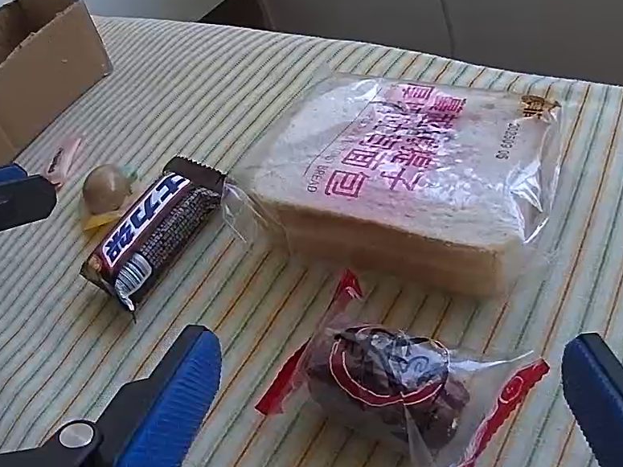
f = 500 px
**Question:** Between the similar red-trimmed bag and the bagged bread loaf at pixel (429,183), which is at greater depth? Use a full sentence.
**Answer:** Out of the similar red-trimmed bag and the bagged bread loaf at pixel (429,183), the one further from the camera is the bagged bread loaf.

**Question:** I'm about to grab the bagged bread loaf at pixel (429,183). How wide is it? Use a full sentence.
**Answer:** To grasp the bagged bread loaf at pixel (429,183), the gripper must open about 109 millimetres.

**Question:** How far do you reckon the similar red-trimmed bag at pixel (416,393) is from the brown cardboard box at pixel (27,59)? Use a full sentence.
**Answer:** The 3D distance between the similar red-trimmed bag at pixel (416,393) and the brown cardboard box at pixel (27,59) comes to 308 millimetres.

